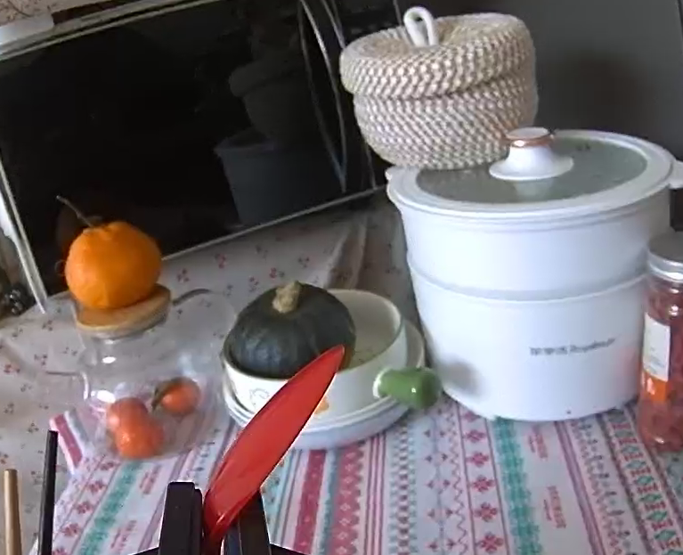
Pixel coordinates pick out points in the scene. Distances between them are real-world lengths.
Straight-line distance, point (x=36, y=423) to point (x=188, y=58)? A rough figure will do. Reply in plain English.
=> Somewhere around 43 cm.
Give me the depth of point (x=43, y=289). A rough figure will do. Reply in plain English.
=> Somewhere near 61 cm.
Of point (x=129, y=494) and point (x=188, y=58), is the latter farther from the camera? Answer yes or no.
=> yes
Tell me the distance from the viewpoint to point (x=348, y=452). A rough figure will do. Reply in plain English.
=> 51 cm or so.
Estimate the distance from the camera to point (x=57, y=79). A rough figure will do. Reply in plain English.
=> I'd say 56 cm.
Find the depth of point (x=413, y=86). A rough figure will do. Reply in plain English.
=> 49 cm from the camera.
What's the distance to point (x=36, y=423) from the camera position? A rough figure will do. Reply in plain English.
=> Point (x=36, y=423) sits about 67 cm away.
